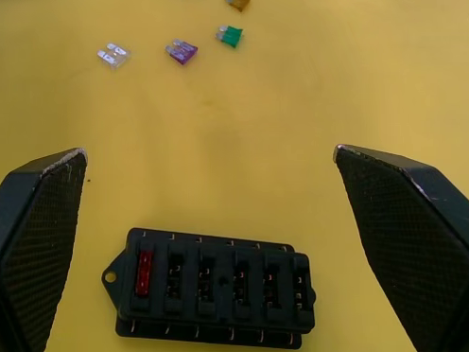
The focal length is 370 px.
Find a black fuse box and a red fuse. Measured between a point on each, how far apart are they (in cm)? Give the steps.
Black fuse box: at (212, 286), depth ~ 17.0 cm
Red fuse: at (145, 272), depth ~ 17.0 cm
Difference across the image ~ 3.2 cm
Depth difference = 17.0 - 17.0 = 0.0 cm
Total distance = sqrt(difference across the image**2 + depth difference**2) = sqrt(3.2**2 + 0.0**2) = 3.2 cm
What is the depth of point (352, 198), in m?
0.097
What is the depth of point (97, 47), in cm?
26.2
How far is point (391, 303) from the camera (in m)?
0.079
